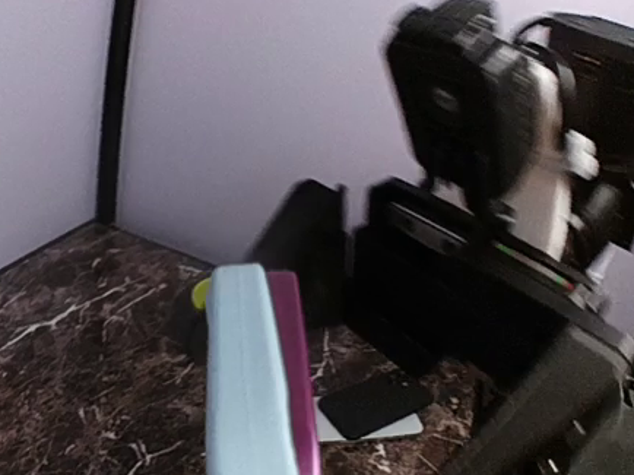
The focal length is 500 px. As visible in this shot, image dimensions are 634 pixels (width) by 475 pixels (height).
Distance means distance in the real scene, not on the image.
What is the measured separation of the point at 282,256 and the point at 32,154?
0.690 meters

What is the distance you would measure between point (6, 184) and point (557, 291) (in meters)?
0.753

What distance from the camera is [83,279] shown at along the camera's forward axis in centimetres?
69.7

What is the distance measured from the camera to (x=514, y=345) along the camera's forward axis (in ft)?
0.481

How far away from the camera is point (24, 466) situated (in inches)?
15.42

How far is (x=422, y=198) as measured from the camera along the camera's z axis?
0.588 ft

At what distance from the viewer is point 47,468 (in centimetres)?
40.0

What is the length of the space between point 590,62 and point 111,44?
2.723ft

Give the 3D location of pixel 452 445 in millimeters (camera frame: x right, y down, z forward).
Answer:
(170, 251, 567)

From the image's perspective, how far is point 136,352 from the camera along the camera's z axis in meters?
0.588

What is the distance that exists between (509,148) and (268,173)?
0.723m

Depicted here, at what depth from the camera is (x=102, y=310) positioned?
0.644 meters

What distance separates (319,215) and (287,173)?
640 millimetres

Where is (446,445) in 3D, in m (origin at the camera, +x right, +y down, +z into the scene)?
(0.162, 0.250, 0.564)

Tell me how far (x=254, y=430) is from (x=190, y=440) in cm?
48.3

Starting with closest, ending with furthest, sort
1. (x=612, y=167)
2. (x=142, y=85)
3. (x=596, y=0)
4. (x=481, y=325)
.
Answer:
(x=481, y=325) < (x=612, y=167) < (x=596, y=0) < (x=142, y=85)

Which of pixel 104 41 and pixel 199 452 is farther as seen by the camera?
pixel 104 41

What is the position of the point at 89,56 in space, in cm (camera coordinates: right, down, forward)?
(-37.9, -31.2, 75.2)

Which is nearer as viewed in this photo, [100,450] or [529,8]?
[100,450]

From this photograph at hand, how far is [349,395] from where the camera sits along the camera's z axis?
601 millimetres

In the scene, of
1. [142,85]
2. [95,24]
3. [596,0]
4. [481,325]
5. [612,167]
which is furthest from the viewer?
[142,85]

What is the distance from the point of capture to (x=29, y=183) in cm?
70.7
